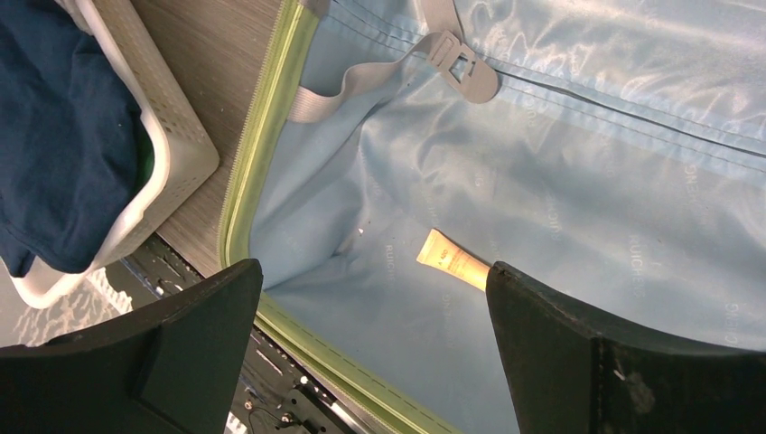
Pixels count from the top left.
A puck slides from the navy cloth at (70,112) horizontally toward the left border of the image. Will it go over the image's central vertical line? no
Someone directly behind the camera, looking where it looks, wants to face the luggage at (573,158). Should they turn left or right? right
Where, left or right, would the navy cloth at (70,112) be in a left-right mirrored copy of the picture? right
